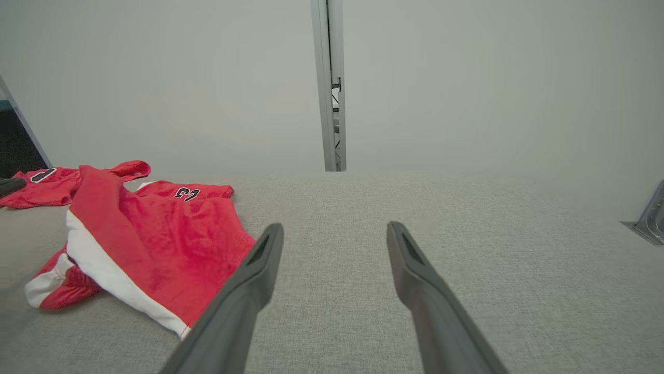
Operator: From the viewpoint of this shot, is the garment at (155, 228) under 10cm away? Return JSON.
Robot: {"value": false}
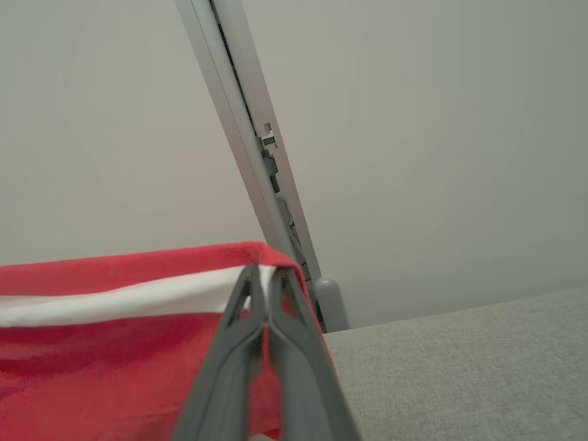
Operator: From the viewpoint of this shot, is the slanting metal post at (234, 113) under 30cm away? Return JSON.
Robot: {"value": false}
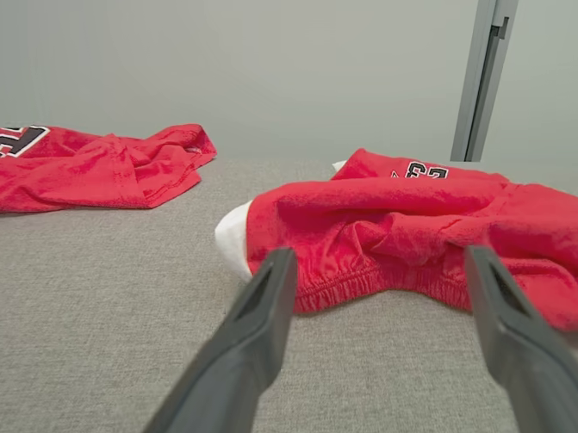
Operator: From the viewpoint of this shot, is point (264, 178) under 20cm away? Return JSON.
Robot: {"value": false}
